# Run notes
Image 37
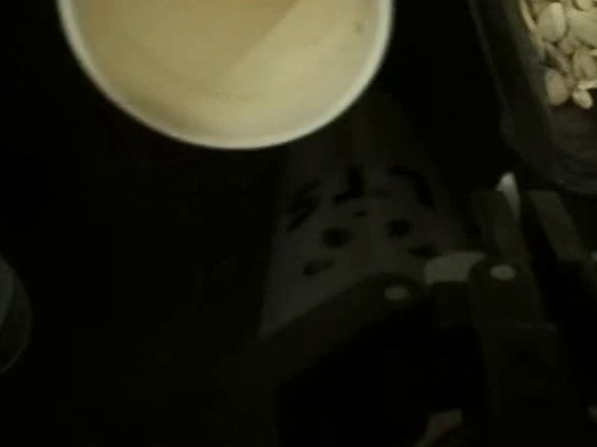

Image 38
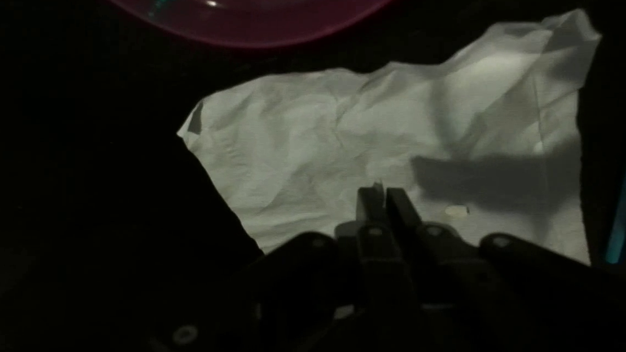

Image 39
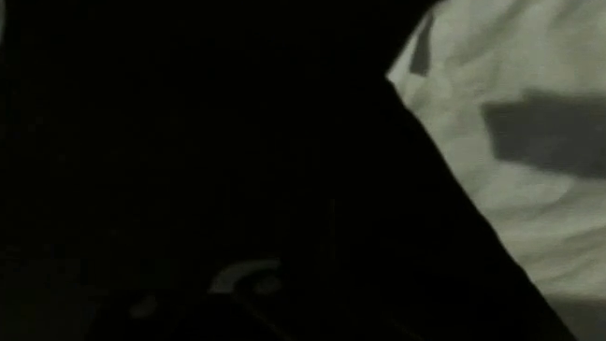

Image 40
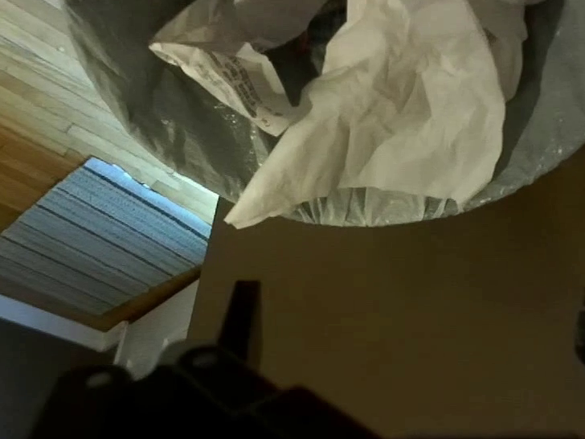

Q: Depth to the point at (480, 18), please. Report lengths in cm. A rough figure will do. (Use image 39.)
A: About 18 centimetres
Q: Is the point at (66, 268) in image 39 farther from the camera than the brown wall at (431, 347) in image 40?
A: No
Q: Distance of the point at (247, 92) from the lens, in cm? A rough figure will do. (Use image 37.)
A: About 25 centimetres
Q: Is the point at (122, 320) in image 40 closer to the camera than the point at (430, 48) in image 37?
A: No
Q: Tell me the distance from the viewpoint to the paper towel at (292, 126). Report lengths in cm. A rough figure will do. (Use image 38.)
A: About 21 centimetres
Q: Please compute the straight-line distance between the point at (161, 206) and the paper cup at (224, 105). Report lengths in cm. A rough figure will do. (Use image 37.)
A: About 15 centimetres
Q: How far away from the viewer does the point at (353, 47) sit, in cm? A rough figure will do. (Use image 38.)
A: About 19 centimetres
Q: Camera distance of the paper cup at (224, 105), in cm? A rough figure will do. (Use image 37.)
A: About 24 centimetres
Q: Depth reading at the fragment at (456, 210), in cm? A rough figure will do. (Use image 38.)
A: About 24 centimetres
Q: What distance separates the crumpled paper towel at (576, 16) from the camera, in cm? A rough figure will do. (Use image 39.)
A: About 17 centimetres
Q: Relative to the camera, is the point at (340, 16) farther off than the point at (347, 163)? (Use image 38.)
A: No
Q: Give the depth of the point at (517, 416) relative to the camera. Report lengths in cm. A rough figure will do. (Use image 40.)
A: About 51 centimetres
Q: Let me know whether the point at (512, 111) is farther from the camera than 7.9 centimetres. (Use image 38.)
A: Yes
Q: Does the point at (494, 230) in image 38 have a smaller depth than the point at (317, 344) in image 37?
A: No
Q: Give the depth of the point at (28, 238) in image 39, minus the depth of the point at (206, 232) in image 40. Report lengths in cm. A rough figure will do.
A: -206 centimetres
